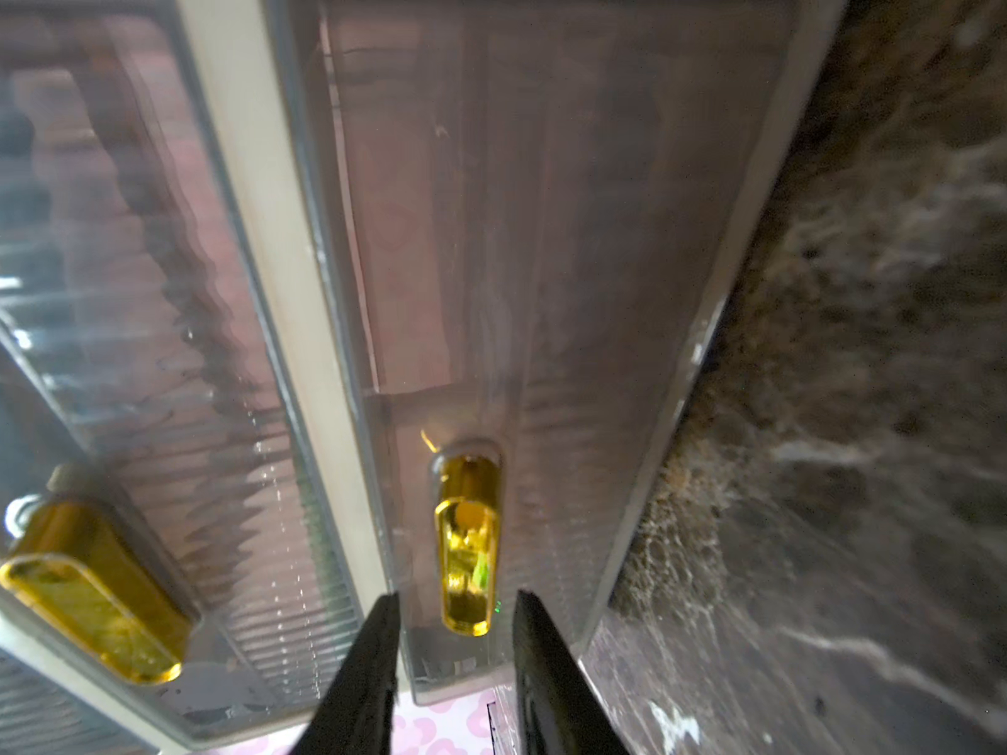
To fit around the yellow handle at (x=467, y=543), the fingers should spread 1 cm.
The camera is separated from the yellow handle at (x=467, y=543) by 8 cm.
